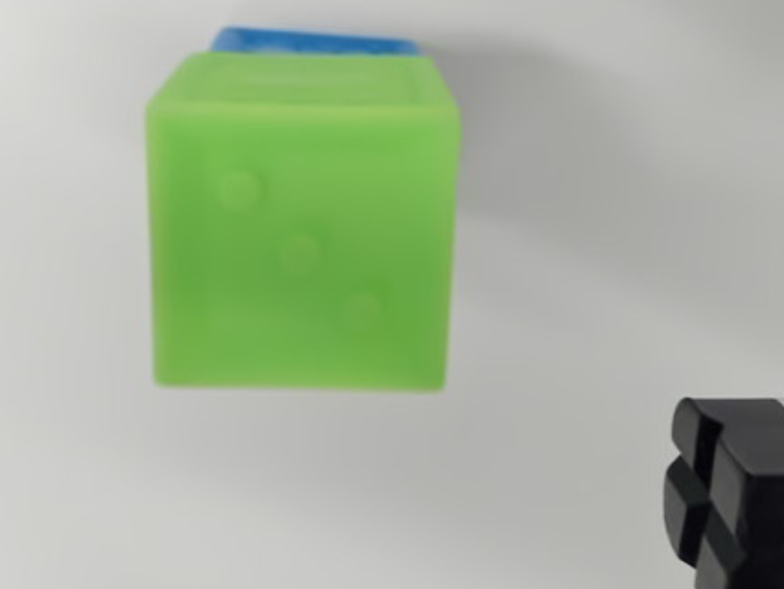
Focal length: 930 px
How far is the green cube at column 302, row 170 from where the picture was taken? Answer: It's roughly 16.3 cm from the lens.
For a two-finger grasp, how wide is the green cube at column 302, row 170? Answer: Probably around 5.4 cm.
